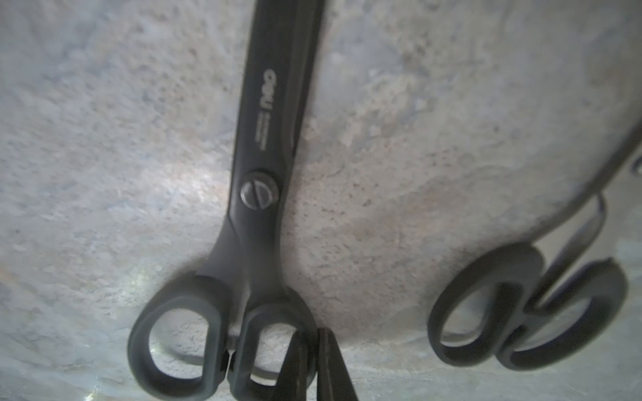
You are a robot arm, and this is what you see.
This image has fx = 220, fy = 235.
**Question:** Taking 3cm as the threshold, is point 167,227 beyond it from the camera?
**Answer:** yes

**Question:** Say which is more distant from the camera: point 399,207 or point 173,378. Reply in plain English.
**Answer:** Of point 399,207 and point 173,378, the one farther from the camera is point 173,378.

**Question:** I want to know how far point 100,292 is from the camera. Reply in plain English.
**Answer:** Point 100,292 has a depth from the camera of 8.5cm.

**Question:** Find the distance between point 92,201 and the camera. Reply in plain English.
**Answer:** The distance between the lens and point 92,201 is 6.7cm.

